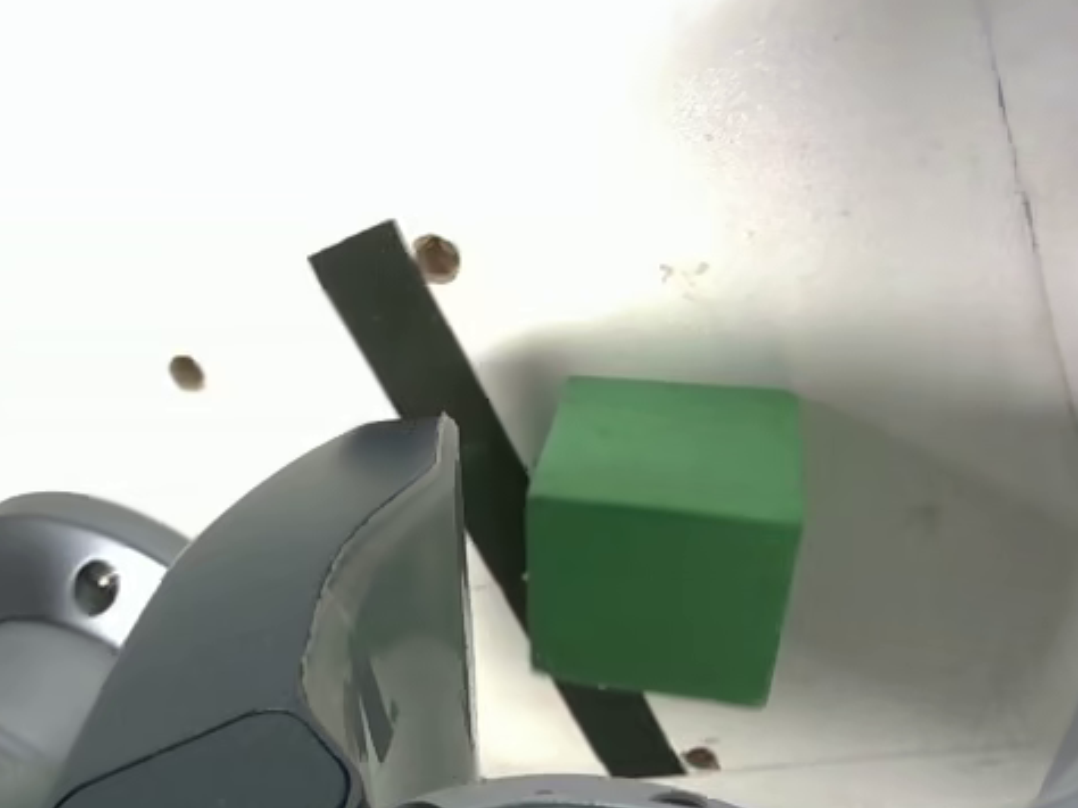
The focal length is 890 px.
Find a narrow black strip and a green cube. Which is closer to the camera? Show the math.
Narrow black strip: pixel (369, 278), depth ≈ 16.5 cm
Green cube: pixel (667, 483), depth ≈ 13.4 cm
Depths: 13.4 < 16.5
Answer: green cube
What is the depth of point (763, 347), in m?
0.151
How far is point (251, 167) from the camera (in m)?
0.159
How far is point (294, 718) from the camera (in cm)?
7.4
